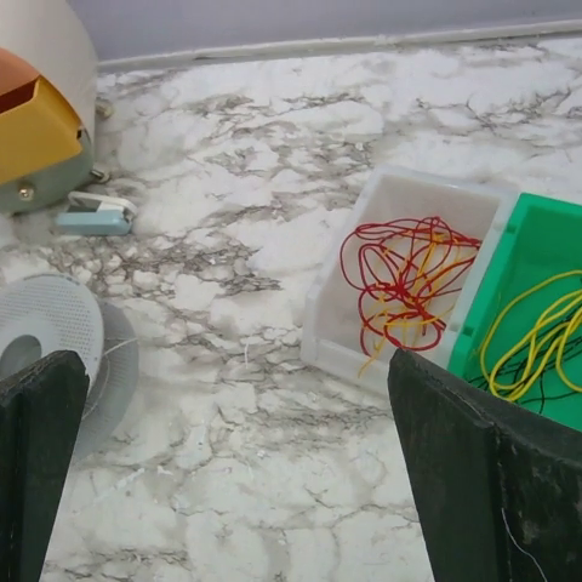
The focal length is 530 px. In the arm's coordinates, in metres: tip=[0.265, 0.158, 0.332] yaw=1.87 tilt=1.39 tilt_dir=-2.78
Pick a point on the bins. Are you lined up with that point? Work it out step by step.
Bins: pixel (348, 318)
Spot straight below the gripper: (385, 503)
Gap right in the picture ≈ -0.013 m
Gap up in the picture ≈ 0.162 m
Picture right, in the arm's axes = (cos(yaw), sin(yaw)) = (cos(1.87), sin(1.87)) = (-0.295, 0.956)
Picture up, in the arm's axes = (-sin(yaw), cos(yaw)) = (-0.956, -0.295)
Move = gap right × picture right + gap up × picture up = -0.013 × (-0.295, 0.956) + 0.162 × (-0.956, -0.295) = (-0.151, -0.060) m
New position = tip + move = (0.265, 0.158) + (-0.151, -0.060) = (0.114, 0.098) m
Distance to move = √((-0.151)² + (-0.060)²) = 0.162 m
Lined up (within 0.02 m)? 0.162 ≥ 0.02, so no
